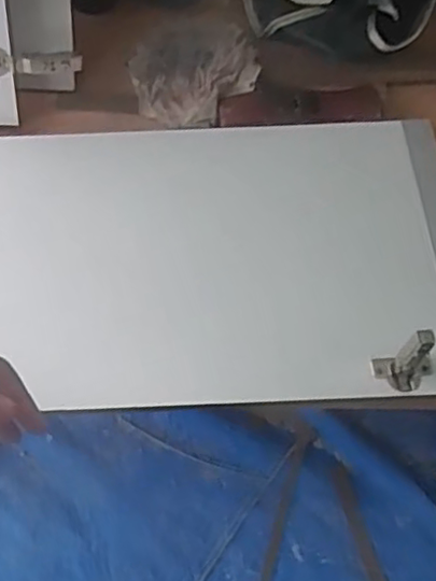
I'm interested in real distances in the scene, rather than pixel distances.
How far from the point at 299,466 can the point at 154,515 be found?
0.29 meters

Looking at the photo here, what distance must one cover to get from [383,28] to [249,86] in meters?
0.17

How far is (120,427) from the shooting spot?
1.29 metres

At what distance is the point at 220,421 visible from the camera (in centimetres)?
132.5

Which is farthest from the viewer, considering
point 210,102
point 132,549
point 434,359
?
point 132,549

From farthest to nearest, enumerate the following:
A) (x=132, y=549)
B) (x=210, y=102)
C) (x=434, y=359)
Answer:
(x=132, y=549) > (x=210, y=102) > (x=434, y=359)

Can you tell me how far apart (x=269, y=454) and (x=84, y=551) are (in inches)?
15.46

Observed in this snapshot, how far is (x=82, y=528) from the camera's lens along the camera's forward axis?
1231 mm

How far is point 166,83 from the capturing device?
0.87m

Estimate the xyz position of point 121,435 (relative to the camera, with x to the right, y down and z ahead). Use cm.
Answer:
(-18.8, 27.9, 128.8)

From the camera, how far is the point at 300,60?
90.0 cm

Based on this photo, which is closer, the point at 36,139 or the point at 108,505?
the point at 36,139

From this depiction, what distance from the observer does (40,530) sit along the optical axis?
47.80 inches

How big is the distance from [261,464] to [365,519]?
0.688 ft

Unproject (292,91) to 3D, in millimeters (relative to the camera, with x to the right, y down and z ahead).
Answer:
(85, -241, 867)

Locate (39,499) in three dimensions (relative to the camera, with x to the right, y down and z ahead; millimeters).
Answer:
(-337, 395, 1236)

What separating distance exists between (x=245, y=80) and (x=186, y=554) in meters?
0.84

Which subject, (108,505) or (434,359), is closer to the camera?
(434,359)

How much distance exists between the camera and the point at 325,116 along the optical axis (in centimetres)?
86.4

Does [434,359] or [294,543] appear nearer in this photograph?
[434,359]

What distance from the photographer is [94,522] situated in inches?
48.89

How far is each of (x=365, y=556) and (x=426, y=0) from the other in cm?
92.3

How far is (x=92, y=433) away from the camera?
127.9 cm
